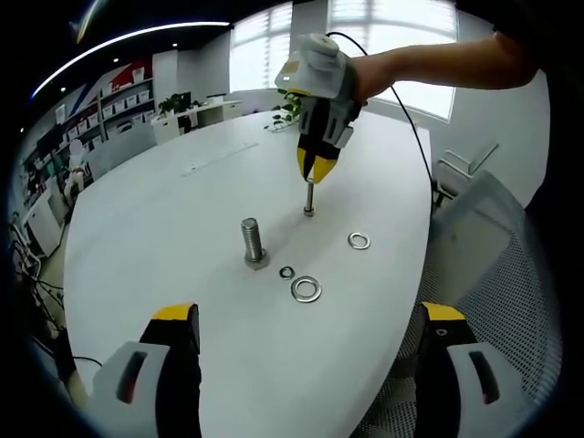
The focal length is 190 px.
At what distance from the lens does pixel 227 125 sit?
0.924 metres

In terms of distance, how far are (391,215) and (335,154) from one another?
0.590ft

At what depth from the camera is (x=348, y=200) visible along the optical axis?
37.2cm

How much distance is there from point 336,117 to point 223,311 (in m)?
0.266

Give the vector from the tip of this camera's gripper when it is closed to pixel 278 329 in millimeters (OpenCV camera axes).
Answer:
(-28, 54, 65)

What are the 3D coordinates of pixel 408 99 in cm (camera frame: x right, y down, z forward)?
(132.6, -155.6, 177.3)

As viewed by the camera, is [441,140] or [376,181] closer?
[376,181]

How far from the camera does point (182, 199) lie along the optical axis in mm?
362

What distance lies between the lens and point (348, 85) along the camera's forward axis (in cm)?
17.7

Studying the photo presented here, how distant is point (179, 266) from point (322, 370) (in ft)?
0.745

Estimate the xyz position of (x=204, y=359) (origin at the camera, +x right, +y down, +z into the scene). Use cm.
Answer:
(-10.0, 13.9, 14.3)

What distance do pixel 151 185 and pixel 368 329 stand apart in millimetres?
595

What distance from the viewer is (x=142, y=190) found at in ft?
1.300

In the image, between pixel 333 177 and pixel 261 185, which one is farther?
pixel 333 177

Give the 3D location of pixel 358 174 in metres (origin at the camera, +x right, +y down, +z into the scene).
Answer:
(0.143, -0.125, 0.469)

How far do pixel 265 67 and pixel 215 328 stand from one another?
12.302 feet

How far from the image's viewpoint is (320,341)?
17.2 centimetres

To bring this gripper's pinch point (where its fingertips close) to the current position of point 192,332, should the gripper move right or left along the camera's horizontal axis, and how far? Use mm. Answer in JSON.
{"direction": "left", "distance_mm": 59}

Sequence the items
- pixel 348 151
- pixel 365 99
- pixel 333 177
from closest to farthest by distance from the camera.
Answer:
pixel 365 99
pixel 333 177
pixel 348 151

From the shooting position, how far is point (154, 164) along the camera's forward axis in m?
0.538

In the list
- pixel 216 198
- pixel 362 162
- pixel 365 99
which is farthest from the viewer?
pixel 362 162

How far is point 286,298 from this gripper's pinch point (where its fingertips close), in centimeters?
10.2

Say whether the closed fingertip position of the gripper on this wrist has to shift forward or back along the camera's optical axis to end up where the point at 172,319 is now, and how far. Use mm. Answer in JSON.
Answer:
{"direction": "back", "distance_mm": 39}

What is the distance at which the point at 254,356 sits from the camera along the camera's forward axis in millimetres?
155

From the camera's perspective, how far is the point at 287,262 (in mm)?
253

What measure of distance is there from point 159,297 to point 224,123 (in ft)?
3.574

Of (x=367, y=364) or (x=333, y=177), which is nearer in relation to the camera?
(x=367, y=364)
